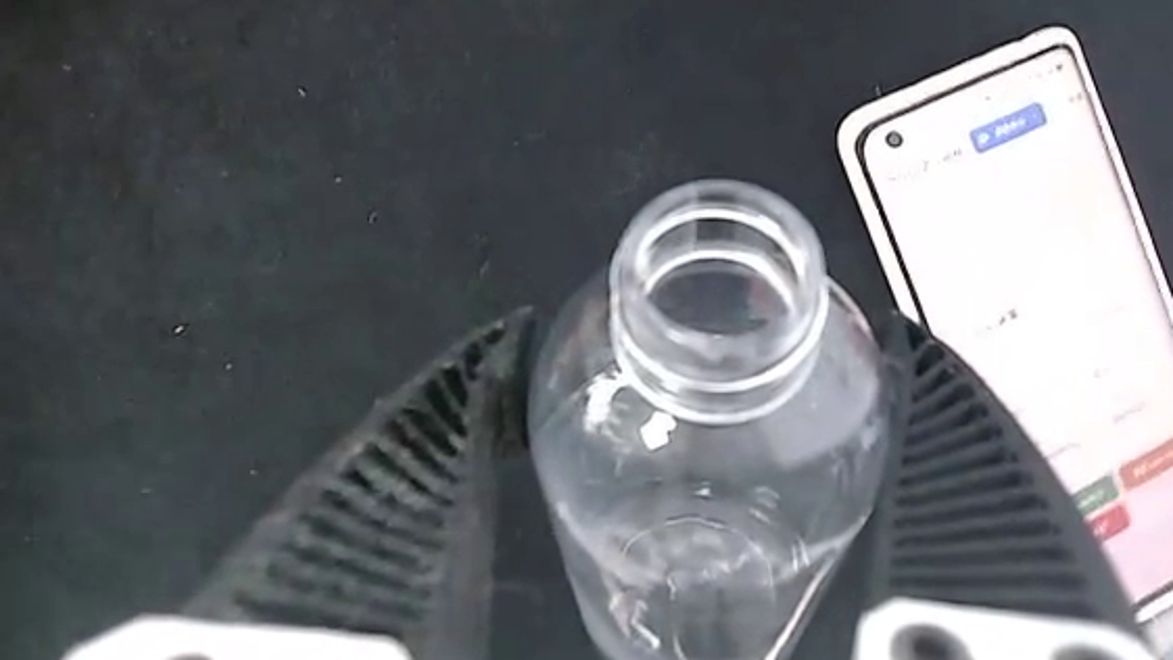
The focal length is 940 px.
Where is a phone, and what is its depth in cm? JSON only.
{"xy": [994, 195], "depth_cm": 25.3}
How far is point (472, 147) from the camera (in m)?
0.23
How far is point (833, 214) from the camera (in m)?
0.25
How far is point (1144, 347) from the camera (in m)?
0.26
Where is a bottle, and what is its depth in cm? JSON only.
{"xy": [706, 393], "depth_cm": 10.5}
